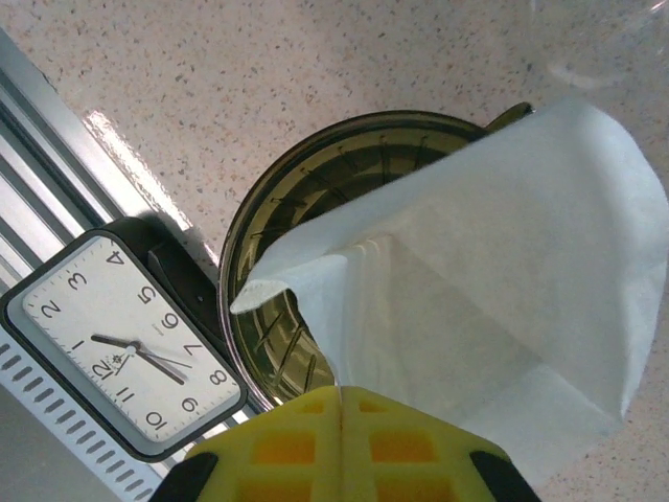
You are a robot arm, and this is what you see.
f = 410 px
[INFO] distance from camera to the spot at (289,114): 26 cm
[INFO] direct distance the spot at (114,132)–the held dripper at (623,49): No held dripper visible
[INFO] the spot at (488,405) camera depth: 13 cm
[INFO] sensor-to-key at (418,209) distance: Key not visible
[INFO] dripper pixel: (274,209)
